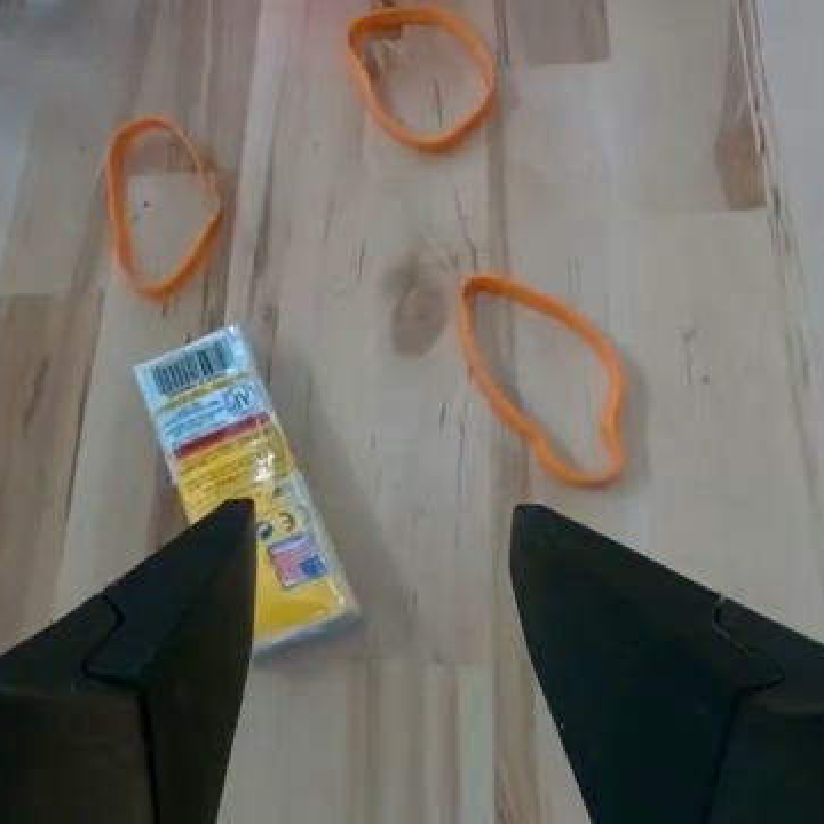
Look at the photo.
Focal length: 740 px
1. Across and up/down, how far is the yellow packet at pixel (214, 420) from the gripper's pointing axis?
left: 40mm, then down: 21mm
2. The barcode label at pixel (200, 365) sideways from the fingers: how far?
left: 46mm
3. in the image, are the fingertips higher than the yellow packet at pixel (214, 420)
no
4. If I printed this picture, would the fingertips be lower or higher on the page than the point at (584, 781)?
higher
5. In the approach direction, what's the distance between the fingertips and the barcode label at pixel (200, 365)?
about 127mm
